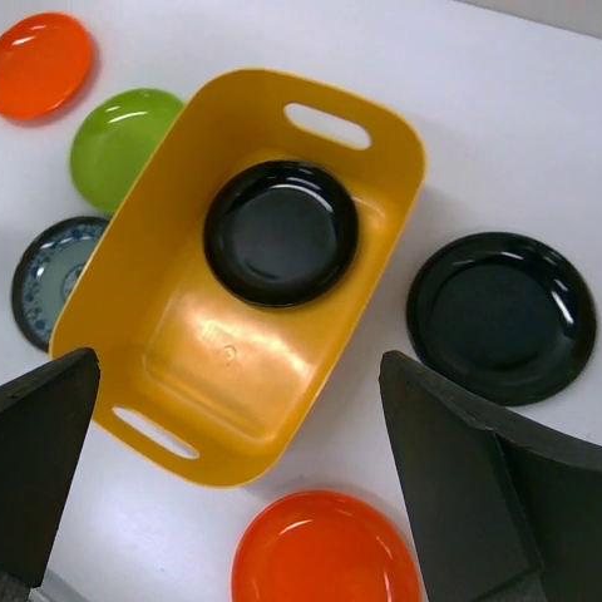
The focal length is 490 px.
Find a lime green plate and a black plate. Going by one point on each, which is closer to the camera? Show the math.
Lime green plate: pixel (117, 138), depth ≈ 55.2 cm
Black plate: pixel (499, 307), depth ≈ 42.2 cm
Depths: 42.2 < 55.2
Answer: black plate
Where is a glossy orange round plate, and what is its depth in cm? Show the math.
Position in the image: (317, 546)
Edges: (240, 546), (405, 546)
Size in pixels = 405 - 240 = 165 px
True size ≈ 13.5 cm
Depth = focal length * true size / size in pixels = 490 * 13.5 / 165 = 40.1 cm
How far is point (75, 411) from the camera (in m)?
0.132
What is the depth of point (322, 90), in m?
0.389
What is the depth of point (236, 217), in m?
0.481
